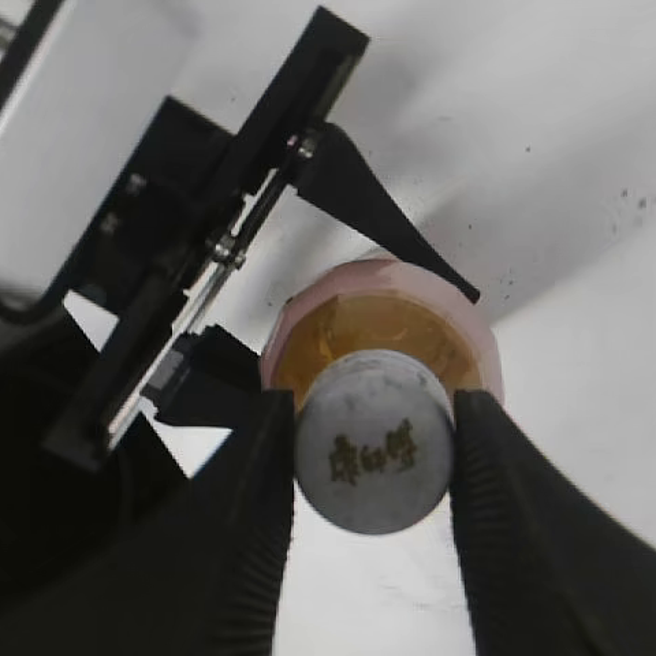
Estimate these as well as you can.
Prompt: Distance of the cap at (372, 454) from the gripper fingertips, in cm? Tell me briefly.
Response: 1.2 cm.

